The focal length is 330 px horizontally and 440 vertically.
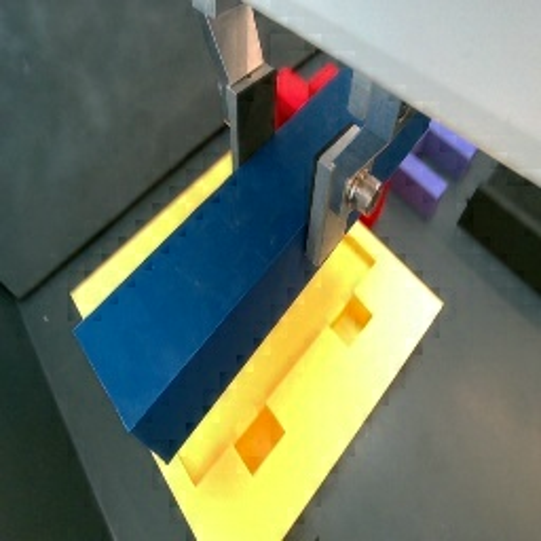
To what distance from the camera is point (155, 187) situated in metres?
0.412

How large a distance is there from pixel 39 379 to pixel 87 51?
0.855 feet

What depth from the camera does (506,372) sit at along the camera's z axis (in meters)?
0.303

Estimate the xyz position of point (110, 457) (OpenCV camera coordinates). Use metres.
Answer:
(-0.135, 0.123, 0.290)

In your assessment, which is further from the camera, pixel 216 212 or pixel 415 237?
pixel 415 237

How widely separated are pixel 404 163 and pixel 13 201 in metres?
0.419

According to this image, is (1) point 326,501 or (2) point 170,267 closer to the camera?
(2) point 170,267

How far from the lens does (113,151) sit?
0.378m

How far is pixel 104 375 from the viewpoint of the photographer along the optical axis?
11.3 centimetres

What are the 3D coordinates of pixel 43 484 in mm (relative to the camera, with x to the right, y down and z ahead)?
(-166, 119, 246)

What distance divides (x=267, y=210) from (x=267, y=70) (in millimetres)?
49

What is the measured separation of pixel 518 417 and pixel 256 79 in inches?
12.28

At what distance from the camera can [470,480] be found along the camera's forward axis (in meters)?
0.271

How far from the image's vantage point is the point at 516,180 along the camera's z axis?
36.5 cm

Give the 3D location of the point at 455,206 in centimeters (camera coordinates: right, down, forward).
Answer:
(22.1, -5.8, 37.9)

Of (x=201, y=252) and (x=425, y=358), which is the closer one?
(x=201, y=252)

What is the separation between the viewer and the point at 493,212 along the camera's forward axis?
32.9cm

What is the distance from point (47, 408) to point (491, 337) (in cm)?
42.0

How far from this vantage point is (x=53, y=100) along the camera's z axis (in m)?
0.346

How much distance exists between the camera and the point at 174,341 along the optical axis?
11.9cm

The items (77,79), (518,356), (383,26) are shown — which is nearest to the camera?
(383,26)

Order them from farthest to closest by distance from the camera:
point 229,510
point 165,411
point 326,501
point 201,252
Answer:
point 326,501 > point 229,510 > point 201,252 > point 165,411

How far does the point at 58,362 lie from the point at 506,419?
421 millimetres
